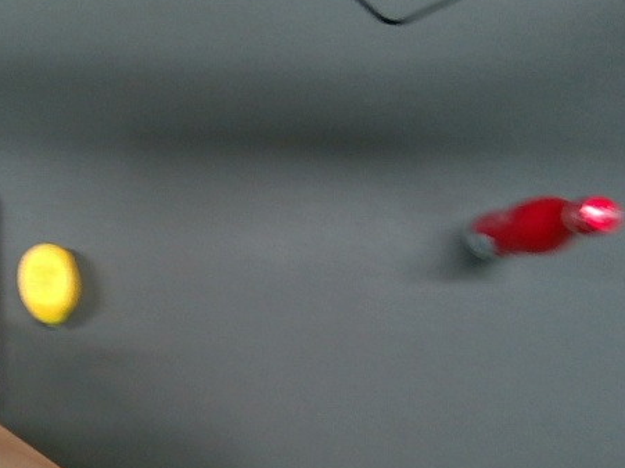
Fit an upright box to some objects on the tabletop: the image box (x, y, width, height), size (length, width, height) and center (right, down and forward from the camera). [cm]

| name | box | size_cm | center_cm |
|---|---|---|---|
| red bottle | [464, 197, 160, 62] | [4.9, 4.8, 18.6] | [19.5, -0.3, 54.3] |
| yellow lemon | [18, 244, 64, 81] | [8.4, 5.9, 4.2] | [-27.5, 5.1, 53.8] |

